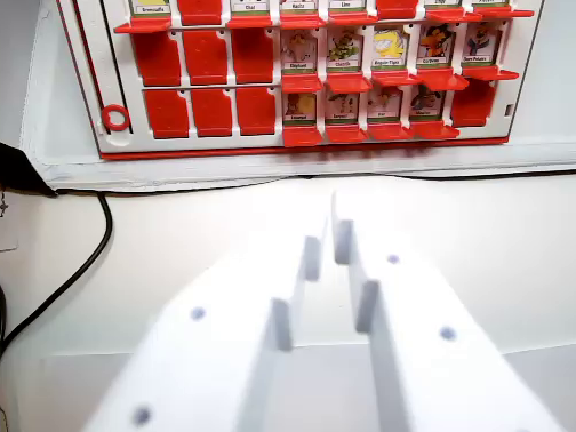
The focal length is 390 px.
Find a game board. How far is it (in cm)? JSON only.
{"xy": [90, 39], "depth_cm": 25.9}
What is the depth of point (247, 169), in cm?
30.6
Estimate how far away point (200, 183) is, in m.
0.307
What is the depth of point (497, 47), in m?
0.279
